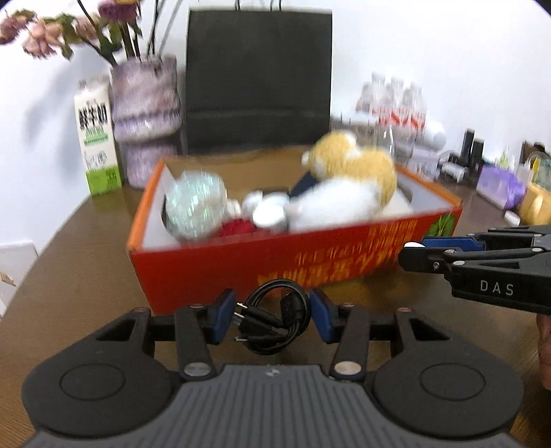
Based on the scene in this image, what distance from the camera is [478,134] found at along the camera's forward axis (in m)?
0.65

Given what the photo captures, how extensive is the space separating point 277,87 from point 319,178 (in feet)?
0.82

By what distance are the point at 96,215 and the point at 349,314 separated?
416mm

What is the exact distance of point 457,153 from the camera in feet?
2.21

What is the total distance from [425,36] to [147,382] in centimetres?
83.1

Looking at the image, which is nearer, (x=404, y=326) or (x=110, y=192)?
(x=404, y=326)

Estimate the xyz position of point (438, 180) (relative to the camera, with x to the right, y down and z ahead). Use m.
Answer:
(0.402, -0.123, 0.525)

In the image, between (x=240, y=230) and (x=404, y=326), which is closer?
(x=404, y=326)

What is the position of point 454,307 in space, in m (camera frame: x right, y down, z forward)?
(0.179, 0.076, 0.201)

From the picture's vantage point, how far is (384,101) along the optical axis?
1.664 feet

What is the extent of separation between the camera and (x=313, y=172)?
0.26 meters

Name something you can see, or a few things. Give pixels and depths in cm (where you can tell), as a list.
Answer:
- shiny rubbery cable (276, 317)
- red box (220, 272): 18.2 cm

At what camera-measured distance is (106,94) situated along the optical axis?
0.35 m

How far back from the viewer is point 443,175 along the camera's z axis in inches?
21.91

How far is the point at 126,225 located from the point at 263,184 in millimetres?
223

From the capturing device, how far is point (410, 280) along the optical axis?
9.38 inches

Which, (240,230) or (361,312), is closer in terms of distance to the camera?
(361,312)

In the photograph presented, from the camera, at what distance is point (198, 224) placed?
226 mm
